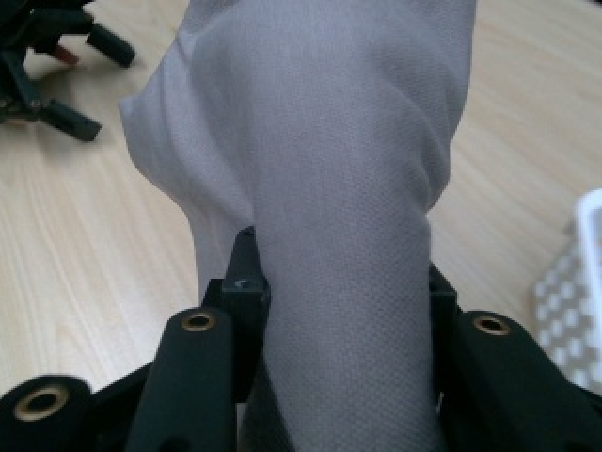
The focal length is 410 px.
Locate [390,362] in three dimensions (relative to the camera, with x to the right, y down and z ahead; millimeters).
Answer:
(13, 21, 63)

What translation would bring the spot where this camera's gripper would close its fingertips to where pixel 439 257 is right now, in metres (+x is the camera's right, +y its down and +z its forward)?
(0.084, 0.013, 0.151)

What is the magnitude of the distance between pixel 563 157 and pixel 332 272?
0.30m

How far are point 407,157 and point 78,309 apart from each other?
0.823 feet

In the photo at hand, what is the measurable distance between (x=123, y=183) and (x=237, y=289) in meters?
0.27

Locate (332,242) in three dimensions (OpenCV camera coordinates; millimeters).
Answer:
(5, 3, 66)

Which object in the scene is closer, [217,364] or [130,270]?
[217,364]

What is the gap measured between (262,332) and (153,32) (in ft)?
1.38

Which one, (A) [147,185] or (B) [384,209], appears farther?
(A) [147,185]

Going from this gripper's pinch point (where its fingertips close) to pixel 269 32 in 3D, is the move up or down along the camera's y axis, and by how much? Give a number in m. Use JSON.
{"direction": "up", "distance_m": 0.044}

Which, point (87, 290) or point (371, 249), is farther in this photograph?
point (87, 290)

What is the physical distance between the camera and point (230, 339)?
67 millimetres

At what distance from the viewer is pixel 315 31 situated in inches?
3.02

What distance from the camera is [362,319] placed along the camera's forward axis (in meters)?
0.06

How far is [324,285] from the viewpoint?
6.6cm

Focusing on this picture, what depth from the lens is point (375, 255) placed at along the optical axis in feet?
0.21

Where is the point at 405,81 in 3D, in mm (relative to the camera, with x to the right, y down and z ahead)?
(19, -26, 76)

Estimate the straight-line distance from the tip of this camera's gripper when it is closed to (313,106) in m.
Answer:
0.05

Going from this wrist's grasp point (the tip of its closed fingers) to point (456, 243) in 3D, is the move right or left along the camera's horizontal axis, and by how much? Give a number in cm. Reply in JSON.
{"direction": "right", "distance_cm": 9.6}

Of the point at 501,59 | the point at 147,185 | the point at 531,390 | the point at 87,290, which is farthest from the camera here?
the point at 501,59

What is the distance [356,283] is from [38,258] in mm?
283

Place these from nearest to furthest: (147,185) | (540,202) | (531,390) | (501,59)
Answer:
(531,390) < (540,202) < (147,185) < (501,59)

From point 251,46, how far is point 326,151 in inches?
1.15

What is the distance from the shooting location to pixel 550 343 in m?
0.21

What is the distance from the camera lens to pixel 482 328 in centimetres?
7.2

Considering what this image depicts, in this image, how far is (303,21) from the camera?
7.8cm

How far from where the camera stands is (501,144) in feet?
1.01
